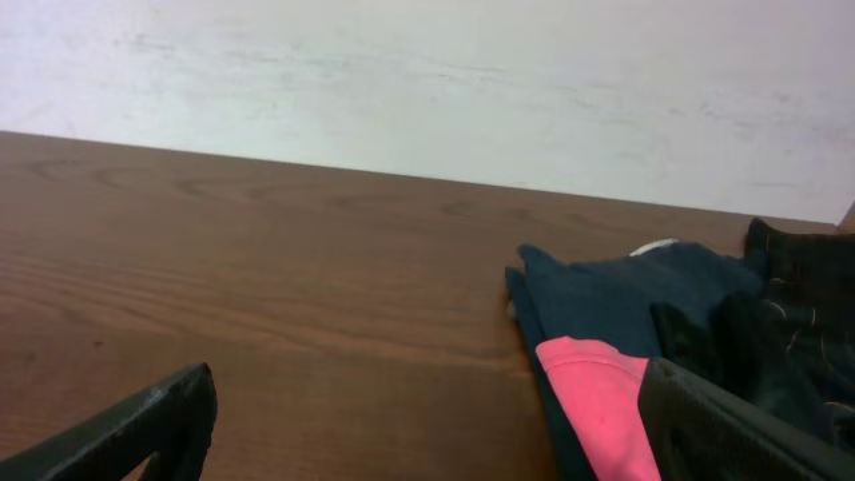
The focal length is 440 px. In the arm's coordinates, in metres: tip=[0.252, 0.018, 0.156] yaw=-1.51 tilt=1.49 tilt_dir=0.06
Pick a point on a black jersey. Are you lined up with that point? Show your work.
Black jersey: at (788, 314)
Where the gripper would land if it went straight down: below the image
Offset right in the image ≈ 0.273 m
Offset up in the image ≈ 0.185 m
Image right, in the arm's axes = (cos(yaw), sin(yaw)) = (cos(-1.51), sin(-1.51)) = (0.061, -0.998)
Image up, in the arm's axes = (-sin(yaw), cos(yaw)) = (0.998, 0.061)
Move = offset right × image right + offset up × image up = 0.273 × (0.061, -0.998) + 0.185 × (0.998, 0.061) = (0.201, -0.261) m
New position = tip + move = (0.252, 0.018) + (0.201, -0.261) = (0.453, -0.243) m
Distance to move = √(0.201² + (-0.261)²) = 0.329 m
Lined up (within 0.02 m)? 0.329 ≥ 0.02, so no
